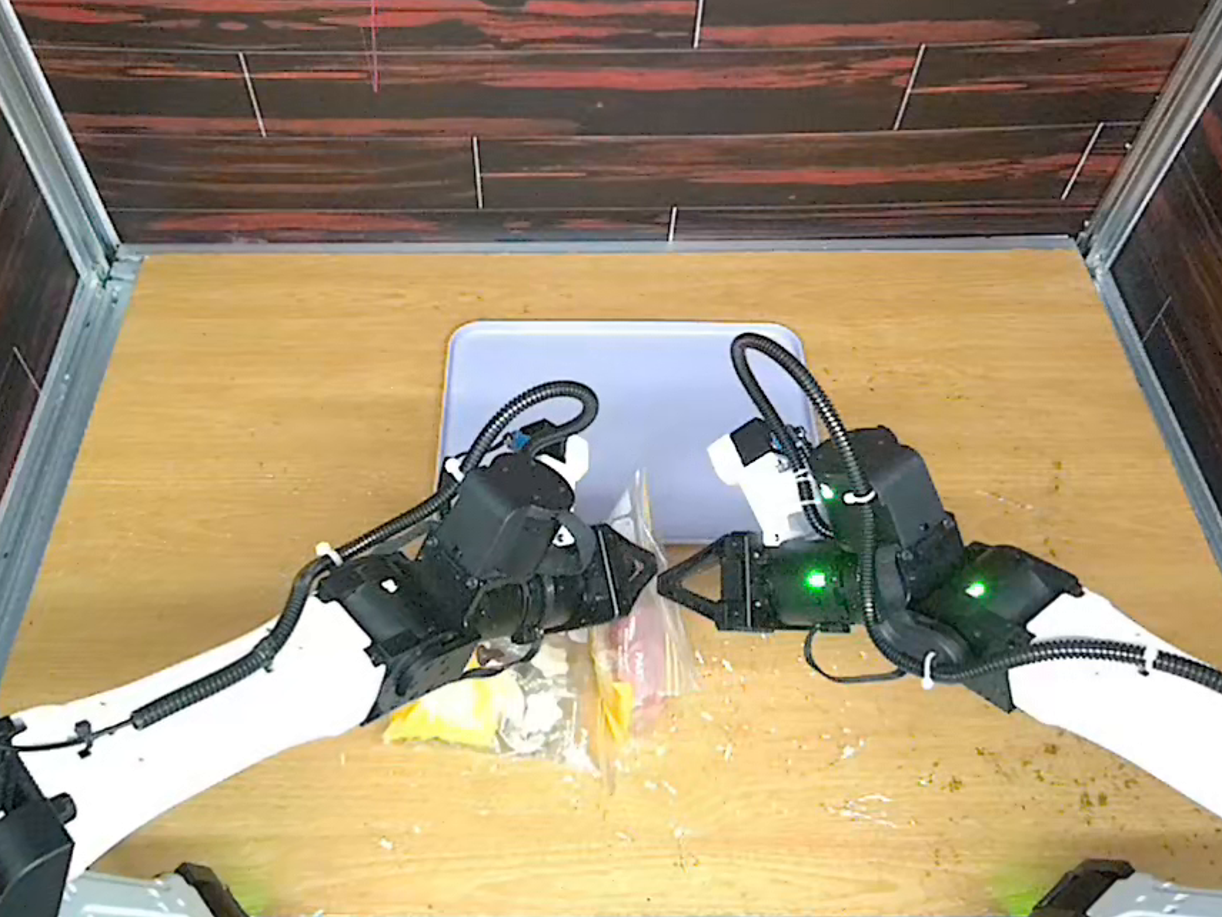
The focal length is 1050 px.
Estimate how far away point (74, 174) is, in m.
1.151
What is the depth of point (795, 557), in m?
0.700
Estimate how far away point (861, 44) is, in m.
1.025
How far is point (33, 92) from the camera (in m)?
1.056
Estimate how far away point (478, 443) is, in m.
0.616
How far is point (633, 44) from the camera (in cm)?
102.2
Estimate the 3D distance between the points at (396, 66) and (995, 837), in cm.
86.6
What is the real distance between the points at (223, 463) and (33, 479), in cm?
21.0
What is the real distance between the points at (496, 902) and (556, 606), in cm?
27.5
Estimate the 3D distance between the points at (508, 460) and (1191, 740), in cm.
37.7
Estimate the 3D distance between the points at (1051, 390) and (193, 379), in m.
0.905
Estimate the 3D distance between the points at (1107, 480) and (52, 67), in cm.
113.4
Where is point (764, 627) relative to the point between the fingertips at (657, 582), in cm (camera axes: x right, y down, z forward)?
6.0, 0.8, -10.0
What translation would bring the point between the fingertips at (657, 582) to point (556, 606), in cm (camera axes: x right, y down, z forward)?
-7.7, -0.6, -10.1
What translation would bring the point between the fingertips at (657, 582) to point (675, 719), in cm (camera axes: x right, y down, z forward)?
2.5, 13.5, 9.0
